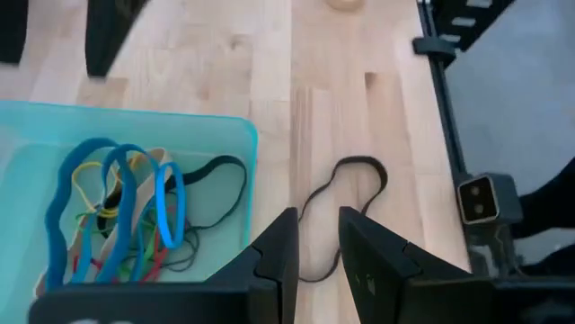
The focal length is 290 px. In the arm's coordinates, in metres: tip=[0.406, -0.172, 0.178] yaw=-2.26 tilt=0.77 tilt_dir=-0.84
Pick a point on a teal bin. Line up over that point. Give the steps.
Teal bin: at (45, 129)
Where the gripper would land: (273, 261)
Error right in the image ≈ -0.222 m
Error up in the image ≈ 0.114 m
Image right, in the arm's axes = (cos(yaw), sin(yaw)) = (cos(-2.26), sin(-2.26)) = (-0.636, -0.772)
Image up, in the arm's axes = (-sin(yaw), cos(yaw)) = (0.772, -0.636)
Move = error right * image right + error up * image up = -0.222 * (-0.636, -0.772) + 0.114 * (0.772, -0.636) = (0.229, 0.099) m
Goal = tip + move = (0.406, -0.172) + (0.229, 0.099) = (0.635, -0.073) m
Length of the move = sqrt(0.229^2 + 0.099^2) = 0.249 m
Lined up before moving (within 0.02 m)? 0.249 >= 0.02, so no
